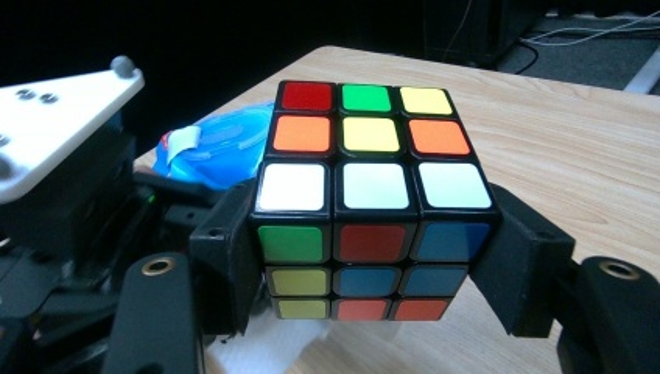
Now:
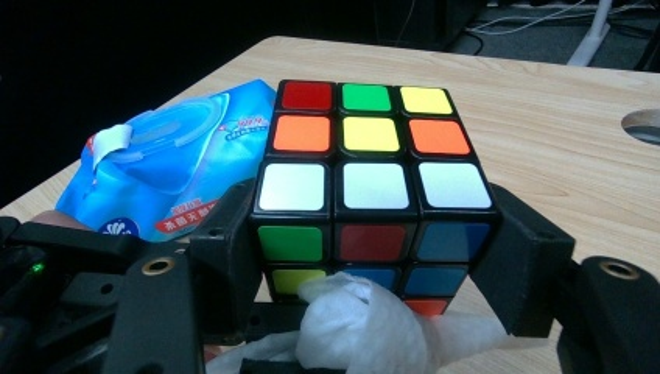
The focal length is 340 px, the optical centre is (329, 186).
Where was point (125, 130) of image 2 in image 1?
[195, 131]
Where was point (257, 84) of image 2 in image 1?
hidden
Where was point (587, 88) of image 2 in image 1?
[641, 115]
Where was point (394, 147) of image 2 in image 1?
moved
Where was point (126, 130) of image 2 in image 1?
[196, 131]
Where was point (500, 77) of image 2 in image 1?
[548, 99]
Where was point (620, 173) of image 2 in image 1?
out of view
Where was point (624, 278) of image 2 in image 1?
on the gripper
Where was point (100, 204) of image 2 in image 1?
hidden
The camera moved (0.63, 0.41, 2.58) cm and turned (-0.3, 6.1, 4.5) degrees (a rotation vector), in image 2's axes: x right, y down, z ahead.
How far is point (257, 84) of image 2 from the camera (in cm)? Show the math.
In image 1: hidden, so can't triangulate
Estimated depth ~ 32.6 cm
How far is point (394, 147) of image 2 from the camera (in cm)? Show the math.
In image 1: it moved, so can't triangulate
Estimated depth ~ 8.9 cm
